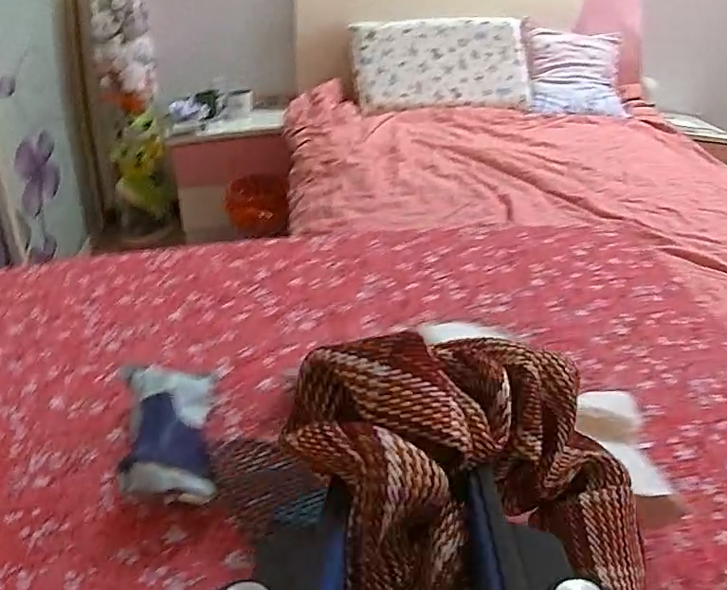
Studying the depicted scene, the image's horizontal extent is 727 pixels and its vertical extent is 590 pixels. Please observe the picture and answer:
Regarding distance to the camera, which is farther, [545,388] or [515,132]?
[515,132]

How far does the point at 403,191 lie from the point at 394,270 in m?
0.877

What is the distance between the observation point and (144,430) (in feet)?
0.894

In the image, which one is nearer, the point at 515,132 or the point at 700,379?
the point at 700,379

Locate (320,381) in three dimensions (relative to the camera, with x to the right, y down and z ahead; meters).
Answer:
(-0.009, 0.018, 0.123)

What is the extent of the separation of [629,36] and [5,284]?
2.499 metres

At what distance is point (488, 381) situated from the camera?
0.417 ft

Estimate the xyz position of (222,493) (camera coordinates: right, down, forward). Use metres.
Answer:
(-0.072, 0.097, 0.272)

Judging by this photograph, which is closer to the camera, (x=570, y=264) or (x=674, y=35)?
(x=570, y=264)

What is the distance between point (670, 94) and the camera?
2.413m

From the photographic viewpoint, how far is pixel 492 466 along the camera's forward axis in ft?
0.371

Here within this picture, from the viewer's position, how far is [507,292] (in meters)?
0.457

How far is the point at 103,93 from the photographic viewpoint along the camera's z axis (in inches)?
76.75

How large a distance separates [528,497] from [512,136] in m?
1.778

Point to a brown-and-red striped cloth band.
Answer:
(456, 431)

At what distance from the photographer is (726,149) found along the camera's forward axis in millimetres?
2184

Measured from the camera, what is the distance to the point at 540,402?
12.8 cm

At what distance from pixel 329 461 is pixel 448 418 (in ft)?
0.082
